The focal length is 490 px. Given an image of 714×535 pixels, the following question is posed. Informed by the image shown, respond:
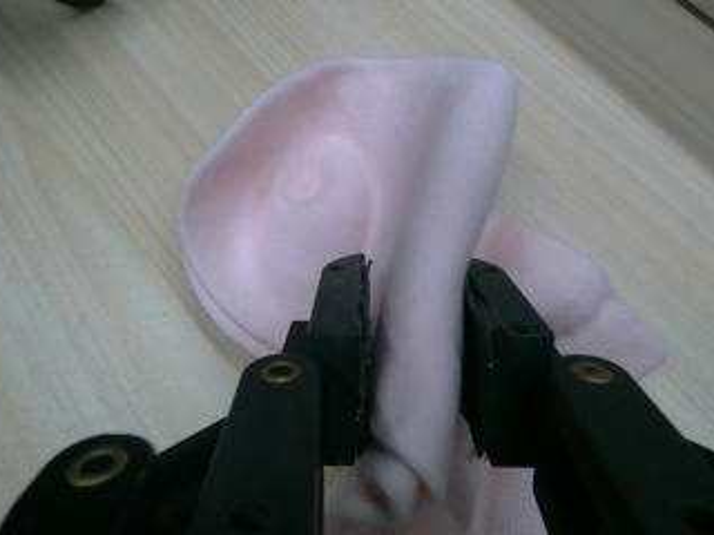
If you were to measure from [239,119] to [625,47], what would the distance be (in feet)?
0.412

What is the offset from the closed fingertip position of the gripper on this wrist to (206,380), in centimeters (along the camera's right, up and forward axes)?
(-4.9, -2.2, 1.0)

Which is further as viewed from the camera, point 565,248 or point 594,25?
point 594,25

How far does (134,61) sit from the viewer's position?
0.153 metres

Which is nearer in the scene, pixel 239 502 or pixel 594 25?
pixel 239 502

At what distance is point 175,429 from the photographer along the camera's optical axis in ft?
0.389

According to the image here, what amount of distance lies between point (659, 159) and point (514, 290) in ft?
0.302

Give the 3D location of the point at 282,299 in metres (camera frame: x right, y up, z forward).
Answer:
(-0.016, -0.007, 0.104)

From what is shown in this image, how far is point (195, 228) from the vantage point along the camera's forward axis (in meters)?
0.109

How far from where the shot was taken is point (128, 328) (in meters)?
0.126

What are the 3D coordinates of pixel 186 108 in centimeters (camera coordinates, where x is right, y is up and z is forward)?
(-5.2, 4.8, 14.8)

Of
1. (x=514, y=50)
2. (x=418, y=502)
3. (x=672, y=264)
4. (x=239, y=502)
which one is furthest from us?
(x=514, y=50)

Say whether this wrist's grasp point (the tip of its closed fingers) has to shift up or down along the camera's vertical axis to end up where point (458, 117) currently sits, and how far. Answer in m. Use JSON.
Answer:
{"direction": "up", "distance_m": 0.037}

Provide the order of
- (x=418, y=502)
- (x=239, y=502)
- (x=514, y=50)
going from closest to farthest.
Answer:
(x=239, y=502)
(x=418, y=502)
(x=514, y=50)

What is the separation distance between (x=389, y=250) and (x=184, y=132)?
0.083m

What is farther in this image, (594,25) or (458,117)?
(594,25)

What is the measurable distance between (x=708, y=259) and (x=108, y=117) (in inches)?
7.00

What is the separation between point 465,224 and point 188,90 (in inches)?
4.07

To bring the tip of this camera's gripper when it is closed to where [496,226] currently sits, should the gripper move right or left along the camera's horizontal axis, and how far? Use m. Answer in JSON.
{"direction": "right", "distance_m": 0.023}

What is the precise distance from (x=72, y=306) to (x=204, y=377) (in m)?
0.041

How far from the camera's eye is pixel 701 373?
12.2 centimetres

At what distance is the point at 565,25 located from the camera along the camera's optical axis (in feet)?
0.513

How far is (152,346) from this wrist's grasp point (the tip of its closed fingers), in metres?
0.066

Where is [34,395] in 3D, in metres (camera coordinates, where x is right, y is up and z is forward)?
(-0.080, -0.032, 0.121)

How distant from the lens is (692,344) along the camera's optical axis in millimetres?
124

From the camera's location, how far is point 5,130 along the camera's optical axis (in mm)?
145

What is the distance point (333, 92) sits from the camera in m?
0.110
